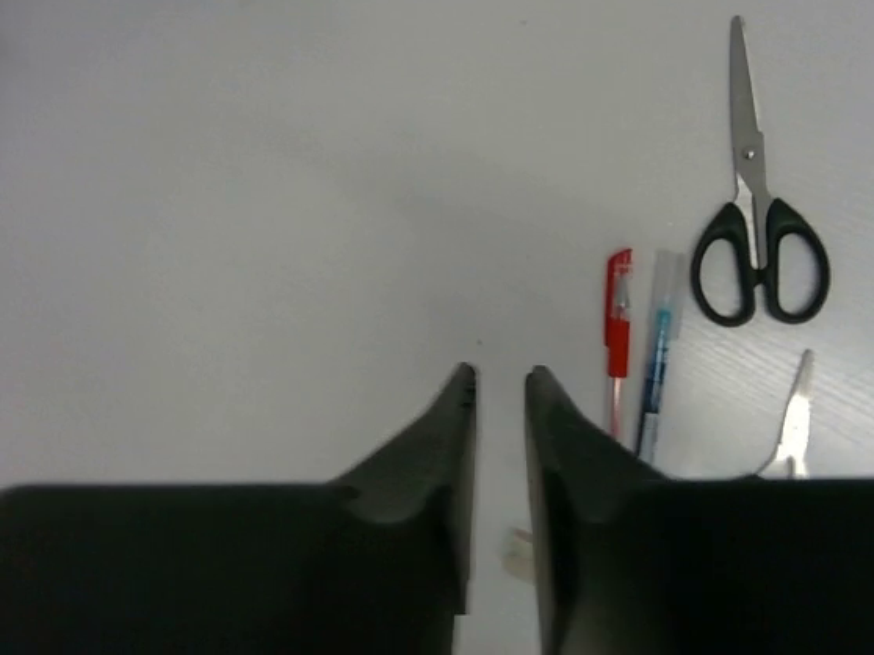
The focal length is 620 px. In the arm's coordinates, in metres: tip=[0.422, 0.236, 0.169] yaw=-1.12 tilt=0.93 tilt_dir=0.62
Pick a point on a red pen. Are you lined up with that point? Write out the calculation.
Red pen: pixel (621, 264)
Going straight down, the gripper lands at: (580, 350)
Gap right in the image ≈ 0.022 m
Gap up in the image ≈ 0.045 m
Image right, in the arm's axes = (cos(yaw), sin(yaw)) = (cos(-1.12), sin(-1.12)) = (0.436, -0.900)
Image up, in the arm's axes = (-sin(yaw), cos(yaw)) = (0.900, 0.436)
Move = gap right · image right + gap up · image up = 0.022 · (0.436, -0.900) + 0.045 · (0.900, 0.436) = (0.050, 0.000) m
Target = tip + move = (0.422, 0.236) + (0.050, 0.000) = (0.472, 0.236) m
Length of the move = √(0.050² + 0.000²) = 0.050 m
Lined up (within 0.02 m)? 0.050 ≥ 0.02, so no
